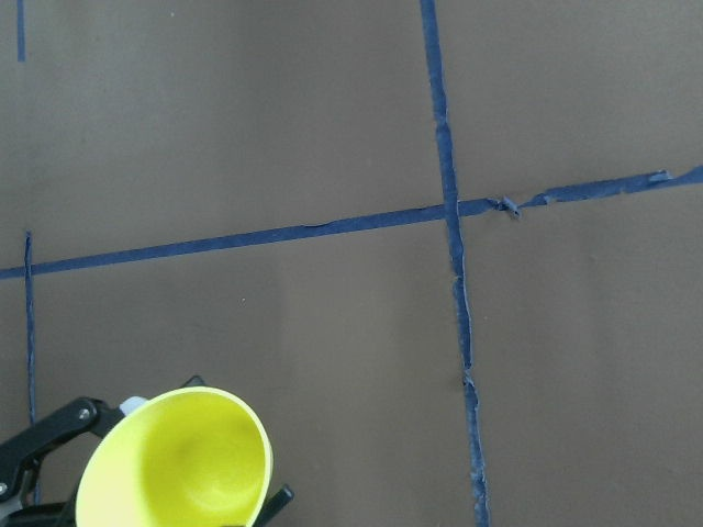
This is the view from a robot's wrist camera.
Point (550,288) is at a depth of 31.5 centimetres.
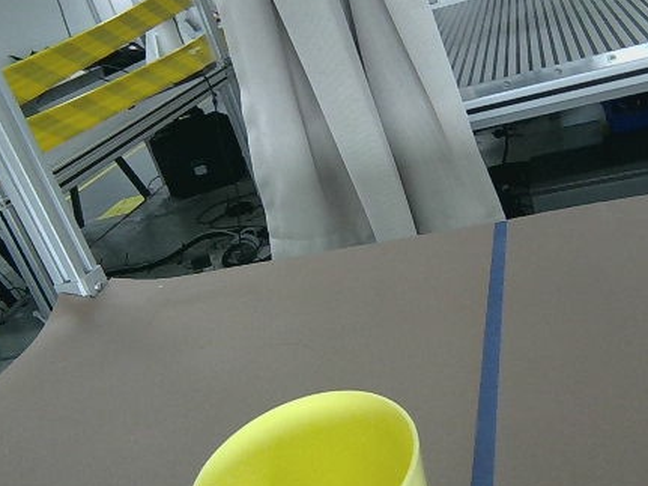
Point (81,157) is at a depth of 166.5 centimetres.
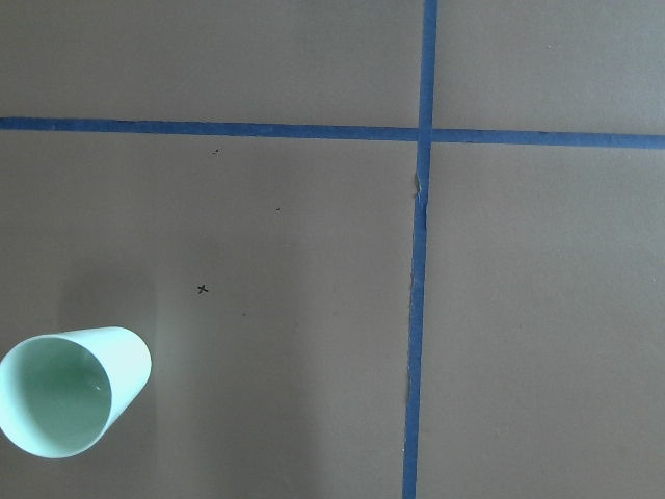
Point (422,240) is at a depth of 36.5 centimetres.
